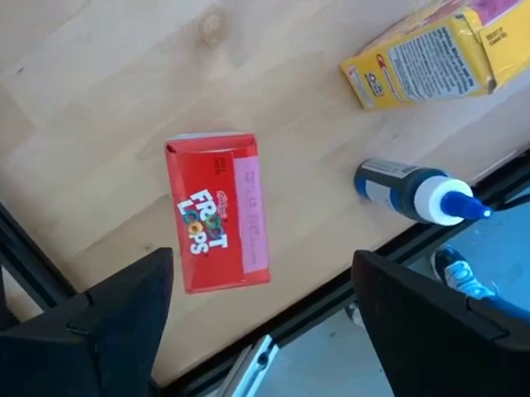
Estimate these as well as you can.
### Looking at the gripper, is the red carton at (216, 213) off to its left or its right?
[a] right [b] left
[b] left

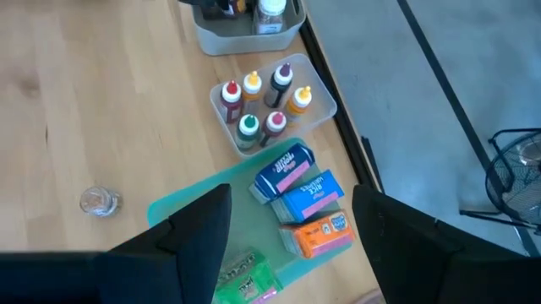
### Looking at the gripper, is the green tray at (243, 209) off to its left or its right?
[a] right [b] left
[b] left

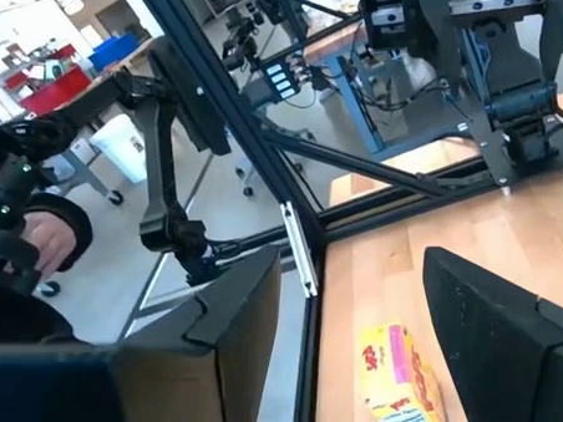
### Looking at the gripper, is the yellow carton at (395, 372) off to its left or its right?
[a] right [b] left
[a] right

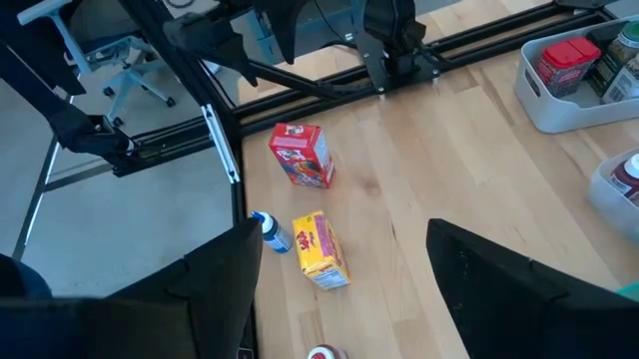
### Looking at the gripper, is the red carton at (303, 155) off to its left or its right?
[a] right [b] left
[b] left

